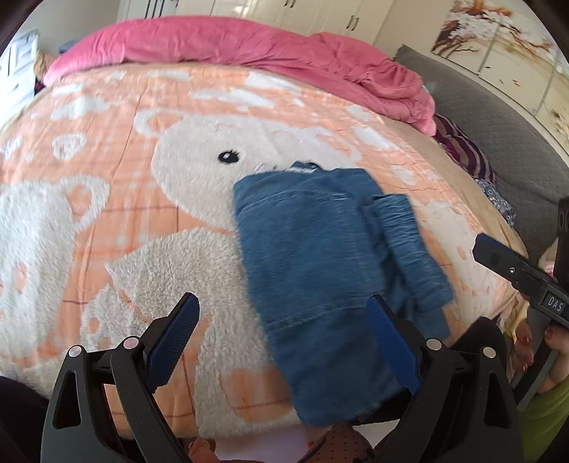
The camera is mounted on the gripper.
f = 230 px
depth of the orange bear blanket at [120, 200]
Looks like 16.2 cm.
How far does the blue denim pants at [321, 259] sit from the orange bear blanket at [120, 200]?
The distance is about 18.0 cm.
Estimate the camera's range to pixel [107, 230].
14.1 cm or so.
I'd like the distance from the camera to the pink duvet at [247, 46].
Maybe 59.3 cm.
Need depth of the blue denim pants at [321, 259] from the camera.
Maybe 14.7 cm.
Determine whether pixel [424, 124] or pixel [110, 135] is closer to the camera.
That's pixel [110, 135].
